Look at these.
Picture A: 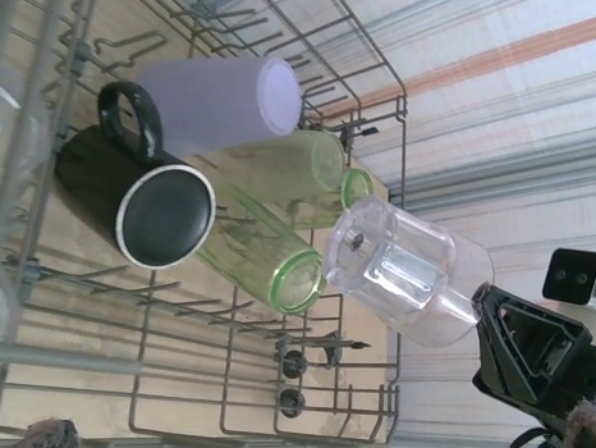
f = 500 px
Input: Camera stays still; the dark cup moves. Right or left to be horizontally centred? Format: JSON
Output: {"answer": "right"}
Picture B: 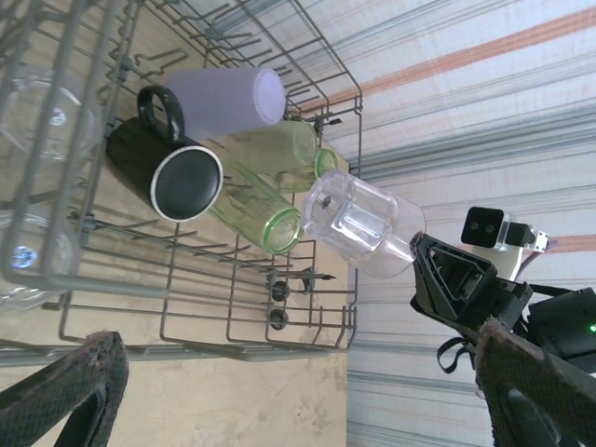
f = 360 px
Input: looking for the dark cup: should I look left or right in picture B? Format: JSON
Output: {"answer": "left"}
